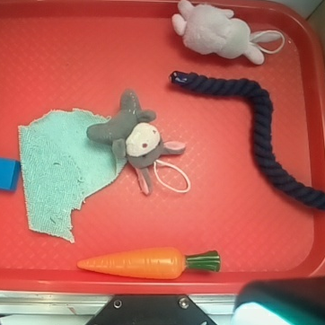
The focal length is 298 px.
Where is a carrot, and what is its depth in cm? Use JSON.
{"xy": [148, 263], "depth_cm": 25.5}
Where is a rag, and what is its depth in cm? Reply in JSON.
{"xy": [63, 170], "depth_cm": 27.8}
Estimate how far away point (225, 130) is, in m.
0.28
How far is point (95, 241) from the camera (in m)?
0.27
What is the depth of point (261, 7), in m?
0.28
